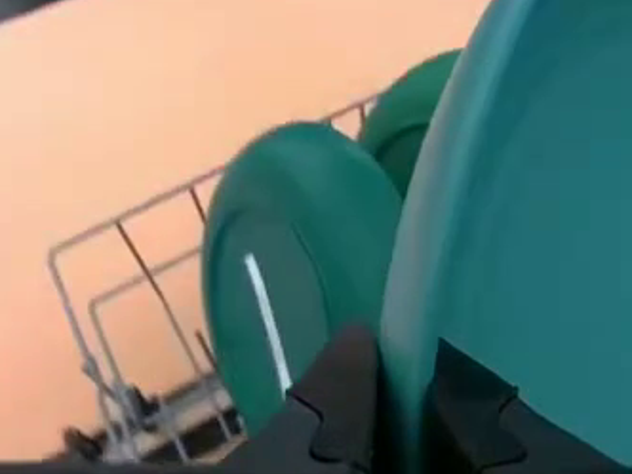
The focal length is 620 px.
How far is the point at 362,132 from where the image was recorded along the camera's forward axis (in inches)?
18.99

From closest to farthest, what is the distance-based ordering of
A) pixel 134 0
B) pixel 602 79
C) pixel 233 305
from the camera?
pixel 602 79, pixel 233 305, pixel 134 0

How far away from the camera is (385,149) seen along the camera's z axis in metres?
0.461

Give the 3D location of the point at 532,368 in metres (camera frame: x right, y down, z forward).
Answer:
(0.047, 0.029, 0.133)

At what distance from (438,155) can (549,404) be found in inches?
2.98

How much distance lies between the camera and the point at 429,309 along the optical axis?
8.3 cm

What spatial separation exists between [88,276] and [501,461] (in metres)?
0.640

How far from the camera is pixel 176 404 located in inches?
21.54

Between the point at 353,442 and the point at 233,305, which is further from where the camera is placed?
the point at 233,305

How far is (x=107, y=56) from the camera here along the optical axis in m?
0.894

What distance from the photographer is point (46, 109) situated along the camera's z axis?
2.722ft

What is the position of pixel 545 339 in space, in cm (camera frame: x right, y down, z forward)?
(5.1, 2.3, 13.6)

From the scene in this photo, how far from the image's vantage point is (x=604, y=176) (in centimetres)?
14.8

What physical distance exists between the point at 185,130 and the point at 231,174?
0.382 meters

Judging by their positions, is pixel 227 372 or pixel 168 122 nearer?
pixel 227 372

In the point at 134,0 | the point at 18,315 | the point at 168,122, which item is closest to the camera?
the point at 18,315

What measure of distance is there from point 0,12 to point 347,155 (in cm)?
245.6

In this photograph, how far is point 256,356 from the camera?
418 mm

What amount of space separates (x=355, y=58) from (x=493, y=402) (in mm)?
795

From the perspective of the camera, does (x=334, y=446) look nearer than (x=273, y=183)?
Yes

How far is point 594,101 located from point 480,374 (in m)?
0.091

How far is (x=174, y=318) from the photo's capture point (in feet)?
1.970

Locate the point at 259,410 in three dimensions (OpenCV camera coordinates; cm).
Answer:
(-3.9, 11.9, 42.3)
